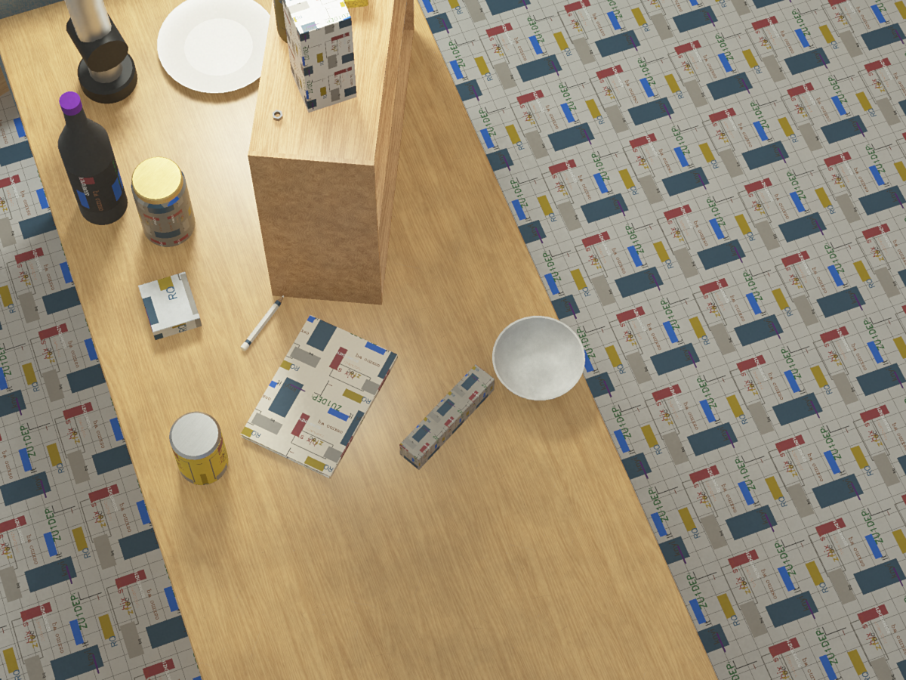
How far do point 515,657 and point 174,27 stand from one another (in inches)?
46.73

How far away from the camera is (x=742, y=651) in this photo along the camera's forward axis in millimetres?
3331

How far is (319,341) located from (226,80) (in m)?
0.49

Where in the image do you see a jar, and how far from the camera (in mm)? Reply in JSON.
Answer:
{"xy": [163, 202], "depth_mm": 2759}

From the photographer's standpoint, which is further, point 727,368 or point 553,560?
point 727,368

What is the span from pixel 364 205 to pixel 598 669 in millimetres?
729

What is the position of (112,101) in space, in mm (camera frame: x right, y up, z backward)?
(-550, 384, -2985)

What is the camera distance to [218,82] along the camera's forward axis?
9.842 feet

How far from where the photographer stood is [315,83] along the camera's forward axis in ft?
8.01

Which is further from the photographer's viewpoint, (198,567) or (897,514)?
(897,514)

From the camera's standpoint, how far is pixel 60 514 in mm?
3430

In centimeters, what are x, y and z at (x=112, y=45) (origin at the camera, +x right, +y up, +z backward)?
(-52.8, 45.7, -287.5)

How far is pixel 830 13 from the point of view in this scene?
3.92 m

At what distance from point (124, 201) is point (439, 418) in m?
0.62

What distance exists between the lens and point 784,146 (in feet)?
12.41

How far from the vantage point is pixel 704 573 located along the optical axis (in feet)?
11.13

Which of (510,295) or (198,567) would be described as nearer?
(198,567)

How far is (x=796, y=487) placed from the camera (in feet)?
11.37

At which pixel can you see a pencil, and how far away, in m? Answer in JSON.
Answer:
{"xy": [261, 324], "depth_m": 2.818}
